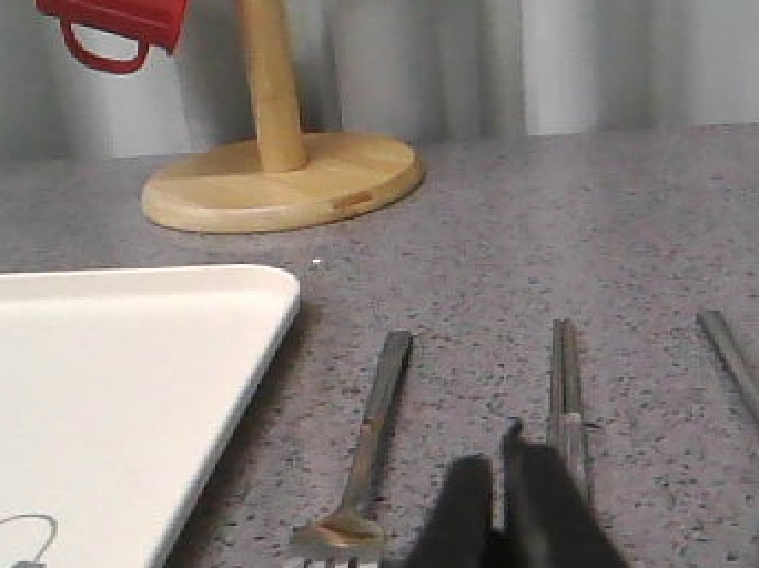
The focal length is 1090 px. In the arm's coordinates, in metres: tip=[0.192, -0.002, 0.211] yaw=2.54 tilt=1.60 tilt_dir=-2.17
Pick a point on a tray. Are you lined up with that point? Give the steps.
Tray: pixel (1, 438)
Where the gripper would land if it went straight down: below the picture
Gap right in the picture ≈ -0.172 m
Gap up in the picture ≈ 0.215 m
Picture right, in the arm's axes = (cos(yaw), sin(yaw)) = (cos(2.54), sin(2.54)) = (-0.824, 0.566)
Picture up, in the arm's axes = (-sin(yaw), cos(yaw)) = (-0.566, -0.824)
Move = gap right · picture right + gap up · picture up = -0.172 · (-0.824, 0.566) + 0.215 · (-0.566, -0.824) = (0.020, -0.275) m
Goal = tip + move = (0.192, -0.002) + (0.020, -0.275) = (0.212, -0.277) m
Distance to move = √(0.020² + (-0.275)²) = 0.276 m
Lined up (within 0.02 m)? 0.276 ≥ 0.02, so no
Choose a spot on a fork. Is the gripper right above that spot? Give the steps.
Fork: pixel (338, 549)
Where the gripper would land if it went straight down: below the picture
Gap right in the picture ≈ -0.046 m
Gap up in the picture ≈ 0.122 m
Picture right, in the arm's axes = (cos(yaw), sin(yaw)) = (cos(2.54), sin(2.54)) = (-0.824, 0.566)
Picture up, in the arm's axes = (-sin(yaw), cos(yaw)) = (-0.566, -0.824)
Move = gap right · picture right + gap up · picture up = -0.046 · (-0.824, 0.566) + 0.122 · (-0.566, -0.824) = (-0.031, -0.127) m
Goal = tip + move = (0.192, -0.002) + (-0.031, -0.127) = (0.161, -0.129) m
Distance to move = √((-0.031)² + (-0.127)²) = 0.131 m
Lined up (within 0.02 m)? 0.131 ≥ 0.02, so no
